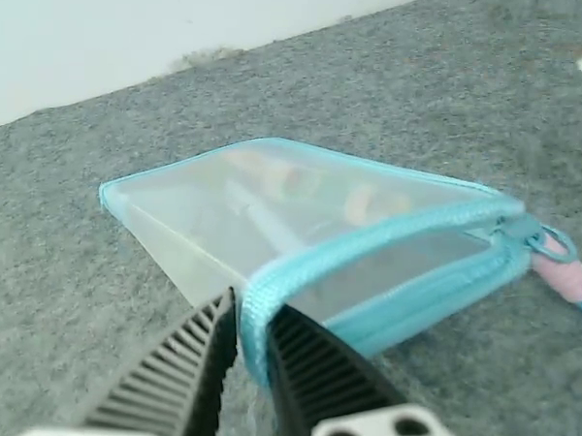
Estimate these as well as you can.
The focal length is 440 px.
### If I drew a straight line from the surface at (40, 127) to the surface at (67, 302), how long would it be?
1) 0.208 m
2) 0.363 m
1) 0.208 m

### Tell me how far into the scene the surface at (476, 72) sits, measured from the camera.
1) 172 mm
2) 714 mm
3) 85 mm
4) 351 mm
4) 351 mm

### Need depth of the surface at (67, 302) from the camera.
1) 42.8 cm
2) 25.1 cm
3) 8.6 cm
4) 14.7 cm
2) 25.1 cm

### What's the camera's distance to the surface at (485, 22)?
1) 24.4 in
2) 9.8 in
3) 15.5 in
3) 15.5 in

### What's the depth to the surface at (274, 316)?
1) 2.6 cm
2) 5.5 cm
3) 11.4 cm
3) 11.4 cm

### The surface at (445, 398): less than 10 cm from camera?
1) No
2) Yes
1) No

